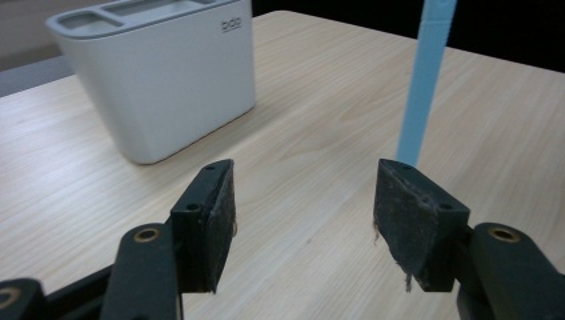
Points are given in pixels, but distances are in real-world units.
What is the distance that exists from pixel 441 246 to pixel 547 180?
240 mm

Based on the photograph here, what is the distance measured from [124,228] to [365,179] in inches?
7.36

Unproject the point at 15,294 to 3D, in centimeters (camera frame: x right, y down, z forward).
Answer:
(-4.9, 2.4, 5.3)

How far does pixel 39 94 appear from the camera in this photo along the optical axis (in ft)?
1.167

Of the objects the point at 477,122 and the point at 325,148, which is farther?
the point at 477,122

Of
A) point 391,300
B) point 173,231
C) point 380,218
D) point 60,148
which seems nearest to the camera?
point 173,231

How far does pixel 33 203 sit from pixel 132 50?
0.478ft

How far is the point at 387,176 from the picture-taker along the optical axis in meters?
0.094

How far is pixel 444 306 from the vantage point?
0.531ft

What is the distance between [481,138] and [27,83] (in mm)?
2289

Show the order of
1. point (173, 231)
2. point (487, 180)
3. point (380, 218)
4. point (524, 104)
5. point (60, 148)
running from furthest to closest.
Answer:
point (524, 104), point (60, 148), point (487, 180), point (380, 218), point (173, 231)

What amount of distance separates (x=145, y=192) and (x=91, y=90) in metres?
0.086

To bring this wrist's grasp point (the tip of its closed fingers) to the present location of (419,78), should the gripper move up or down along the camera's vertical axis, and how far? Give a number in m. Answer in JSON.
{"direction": "up", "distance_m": 0.049}

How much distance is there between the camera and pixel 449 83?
36.1cm

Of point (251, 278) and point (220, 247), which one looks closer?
point (220, 247)

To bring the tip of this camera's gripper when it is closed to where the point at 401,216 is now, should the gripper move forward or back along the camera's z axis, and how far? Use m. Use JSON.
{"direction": "back", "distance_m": 0.028}

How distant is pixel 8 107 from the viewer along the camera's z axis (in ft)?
1.092

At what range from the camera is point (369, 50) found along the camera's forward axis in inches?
17.50

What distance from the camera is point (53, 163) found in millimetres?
258

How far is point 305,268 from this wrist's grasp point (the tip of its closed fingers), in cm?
9.0

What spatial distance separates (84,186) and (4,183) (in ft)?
0.229

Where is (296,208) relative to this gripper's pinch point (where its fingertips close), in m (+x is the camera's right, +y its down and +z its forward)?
(0.001, 0.029, 0.103)

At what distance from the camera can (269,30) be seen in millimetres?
521

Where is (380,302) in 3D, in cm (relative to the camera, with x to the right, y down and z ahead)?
(5.6, 8.1, 16.4)

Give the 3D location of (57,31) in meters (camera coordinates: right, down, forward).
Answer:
(-0.146, -0.084, 0.187)

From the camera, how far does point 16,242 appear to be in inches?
7.77

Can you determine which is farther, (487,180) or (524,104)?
(524,104)
